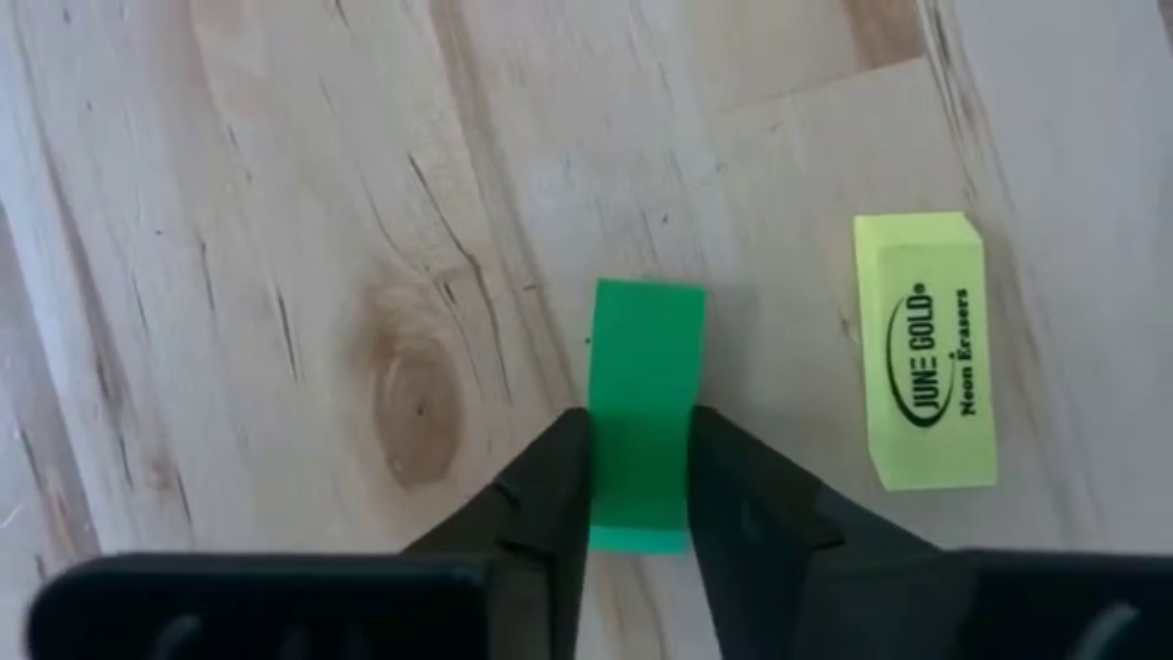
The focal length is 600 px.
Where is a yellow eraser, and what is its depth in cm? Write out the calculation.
Position in the image: (919, 250)
Edges: (917, 215), (934, 485)
Span in pixels = sqrt((934 - 917)^2 + (485 - 215)^2) = 271 px
True span ≈ 4.5 cm
Distance = focal length * true span / span in pixels = 600 * 4.5 / 271 = 10.0 cm
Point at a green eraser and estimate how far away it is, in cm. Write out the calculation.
Position in the image: (649, 312)
Edges: (633, 550), (651, 283)
Span in pixels = sqrt((651 - 633)^2 + (550 - 283)^2) = 268 px
True span ≈ 4.2 cm
Distance = focal length * true span / span in pixels = 600 * 4.2 / 268 = 9.4 cm
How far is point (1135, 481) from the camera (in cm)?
10.2
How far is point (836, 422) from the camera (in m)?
0.103
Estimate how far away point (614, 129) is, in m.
0.102
